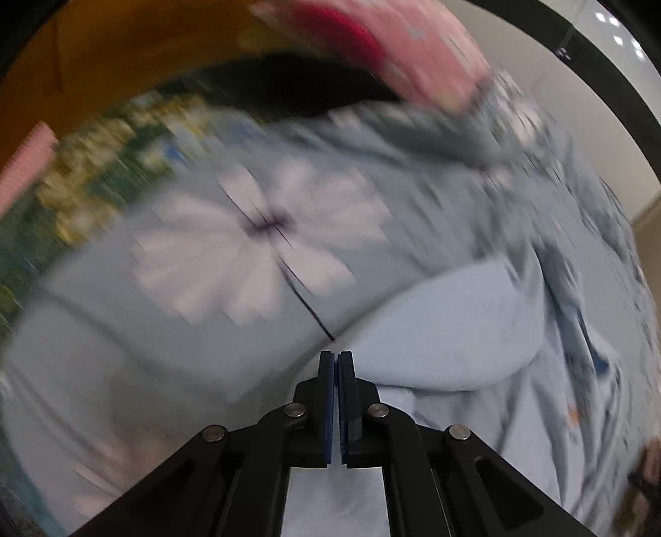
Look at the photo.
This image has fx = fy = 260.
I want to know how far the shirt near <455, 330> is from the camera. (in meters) 0.192
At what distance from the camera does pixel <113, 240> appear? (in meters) 0.192
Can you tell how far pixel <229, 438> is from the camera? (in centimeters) 6.0
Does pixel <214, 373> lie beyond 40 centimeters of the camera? no
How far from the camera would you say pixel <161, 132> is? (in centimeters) 33.6
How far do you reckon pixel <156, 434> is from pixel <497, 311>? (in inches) 12.3
